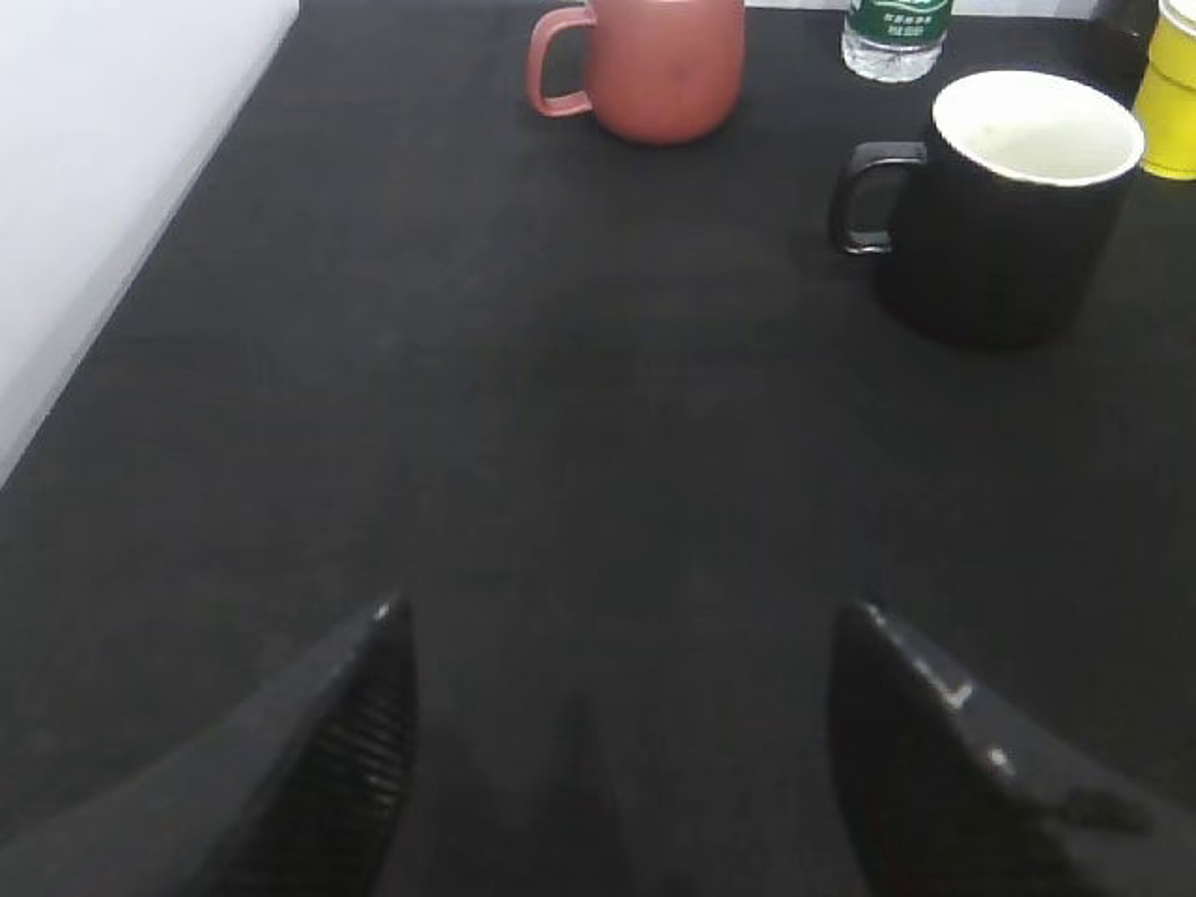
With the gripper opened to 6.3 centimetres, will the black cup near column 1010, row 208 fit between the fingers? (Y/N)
N

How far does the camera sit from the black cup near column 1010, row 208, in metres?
0.353 metres

